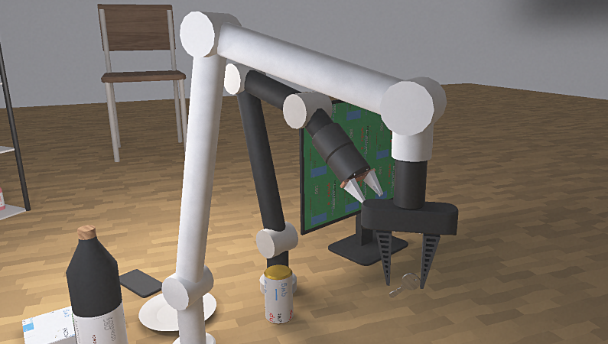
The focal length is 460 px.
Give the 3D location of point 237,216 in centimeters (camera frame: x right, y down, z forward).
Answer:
(-24.9, 16.7, 170.9)

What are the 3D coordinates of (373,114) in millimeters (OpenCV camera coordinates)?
(202, -168, 1328)

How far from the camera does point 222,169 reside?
233.9cm

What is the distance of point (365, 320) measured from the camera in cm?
107.3

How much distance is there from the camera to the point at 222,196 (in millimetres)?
1928

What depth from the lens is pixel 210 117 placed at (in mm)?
754

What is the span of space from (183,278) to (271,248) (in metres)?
0.30

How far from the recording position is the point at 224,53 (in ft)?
2.30

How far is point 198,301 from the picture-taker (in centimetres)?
89.7

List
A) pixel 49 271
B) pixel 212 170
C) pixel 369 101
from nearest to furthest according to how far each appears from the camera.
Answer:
pixel 369 101 → pixel 212 170 → pixel 49 271

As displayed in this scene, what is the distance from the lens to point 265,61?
0.66 m

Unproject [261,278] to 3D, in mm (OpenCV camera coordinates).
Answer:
(-112, 279, 1196)

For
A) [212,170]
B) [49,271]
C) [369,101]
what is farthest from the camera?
[49,271]

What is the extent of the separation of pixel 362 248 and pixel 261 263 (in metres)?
0.32

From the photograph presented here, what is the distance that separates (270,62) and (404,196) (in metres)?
0.27

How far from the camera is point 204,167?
30.95 inches

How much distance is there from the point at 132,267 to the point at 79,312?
52.0 cm

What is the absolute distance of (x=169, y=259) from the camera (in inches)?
54.30

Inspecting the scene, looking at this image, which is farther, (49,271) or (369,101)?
(49,271)

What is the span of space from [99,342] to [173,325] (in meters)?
0.23

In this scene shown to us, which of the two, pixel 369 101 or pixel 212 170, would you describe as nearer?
pixel 369 101

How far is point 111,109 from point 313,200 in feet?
5.39
